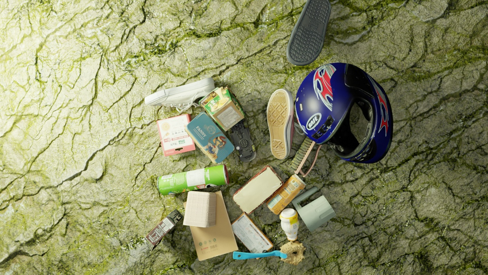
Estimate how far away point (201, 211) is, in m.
1.124
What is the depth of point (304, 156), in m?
1.145
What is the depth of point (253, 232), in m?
1.203
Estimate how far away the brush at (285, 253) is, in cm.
118.1
